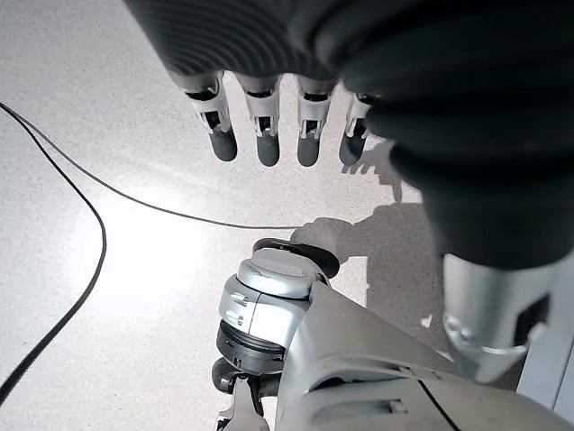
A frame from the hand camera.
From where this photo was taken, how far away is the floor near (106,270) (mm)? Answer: 546 mm
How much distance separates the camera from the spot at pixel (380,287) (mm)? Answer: 628 mm
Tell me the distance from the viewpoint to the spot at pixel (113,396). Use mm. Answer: 521 mm
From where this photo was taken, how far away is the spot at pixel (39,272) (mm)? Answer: 546 mm
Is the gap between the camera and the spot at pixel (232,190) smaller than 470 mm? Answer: no
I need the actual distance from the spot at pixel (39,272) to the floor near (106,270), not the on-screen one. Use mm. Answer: 137 mm
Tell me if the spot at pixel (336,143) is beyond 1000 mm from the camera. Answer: no
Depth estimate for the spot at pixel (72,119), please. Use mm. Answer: 584 mm
